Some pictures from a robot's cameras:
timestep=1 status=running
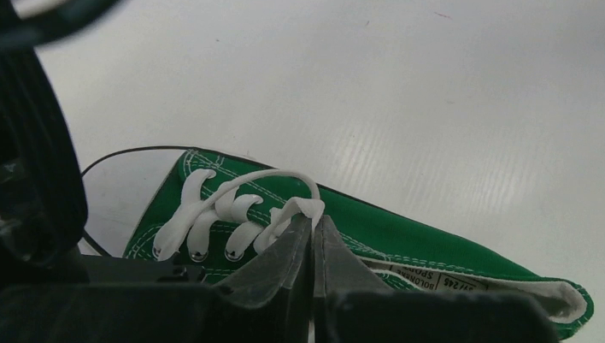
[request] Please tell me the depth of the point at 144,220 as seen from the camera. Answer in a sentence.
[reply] The camera is 195 millimetres from the point at 144,220.
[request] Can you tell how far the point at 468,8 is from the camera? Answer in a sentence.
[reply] The camera is 318 millimetres from the point at 468,8.
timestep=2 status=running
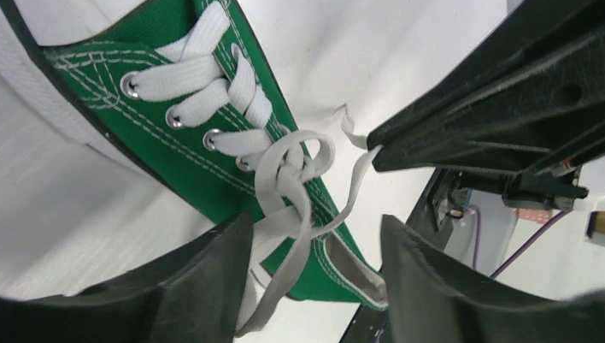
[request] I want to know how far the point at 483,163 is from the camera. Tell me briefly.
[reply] Depth: 178 millimetres.
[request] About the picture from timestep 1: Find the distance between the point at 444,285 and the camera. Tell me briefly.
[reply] Roughly 160 millimetres from the viewpoint.
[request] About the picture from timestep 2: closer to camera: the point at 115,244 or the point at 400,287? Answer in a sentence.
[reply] I'd say the point at 400,287.
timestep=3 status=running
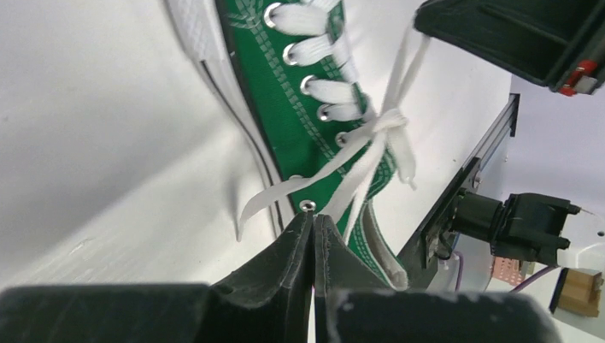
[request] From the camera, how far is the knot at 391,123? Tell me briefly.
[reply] Looks like 178 millimetres.
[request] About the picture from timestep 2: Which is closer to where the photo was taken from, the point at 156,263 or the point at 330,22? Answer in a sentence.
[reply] I'd say the point at 156,263.
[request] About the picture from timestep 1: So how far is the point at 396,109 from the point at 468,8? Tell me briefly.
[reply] Estimated: 133 millimetres.
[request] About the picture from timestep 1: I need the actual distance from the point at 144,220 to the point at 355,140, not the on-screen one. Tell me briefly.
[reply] Close to 142 millimetres.
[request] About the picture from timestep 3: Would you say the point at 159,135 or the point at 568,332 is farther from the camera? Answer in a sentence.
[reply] The point at 568,332 is further.
